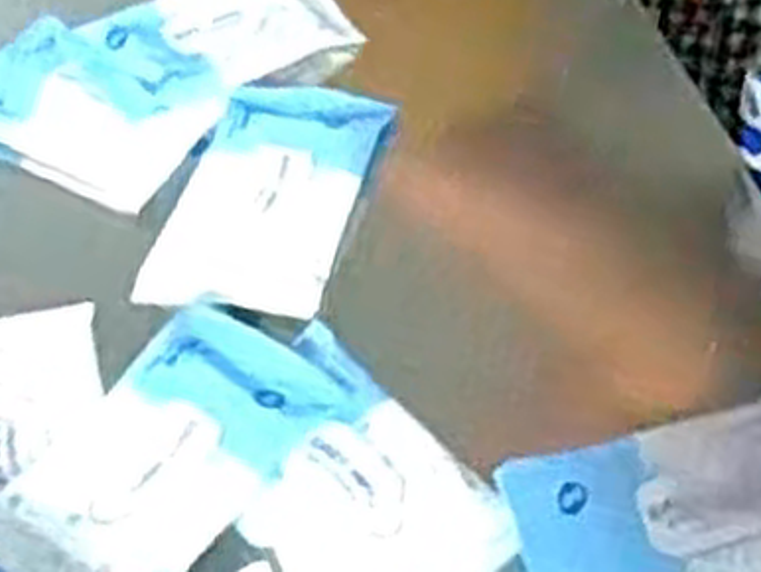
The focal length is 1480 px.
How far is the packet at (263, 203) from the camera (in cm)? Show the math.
Edge pixels: (130, 299), (394, 108)
Physical size ≈ 15.4 cm
Size in pixels = √((394 − 130)² + (299 − 108)²) = 326 px
Depth = focal length × physical size ÷ size in pixels = 1480 × 15.4 ÷ 326 = 69.9 cm
